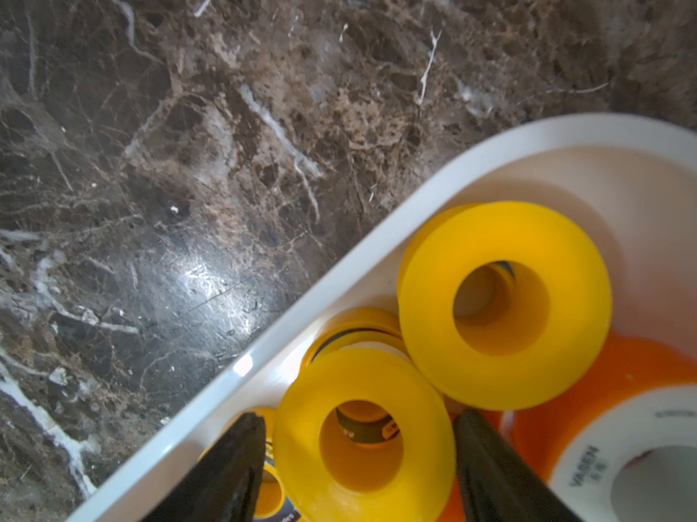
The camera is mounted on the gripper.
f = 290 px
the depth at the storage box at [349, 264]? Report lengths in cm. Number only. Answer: 6.5
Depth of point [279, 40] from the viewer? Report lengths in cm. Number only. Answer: 12.0
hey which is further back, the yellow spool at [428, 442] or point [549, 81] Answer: point [549, 81]
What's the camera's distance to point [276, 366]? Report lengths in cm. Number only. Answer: 14.1
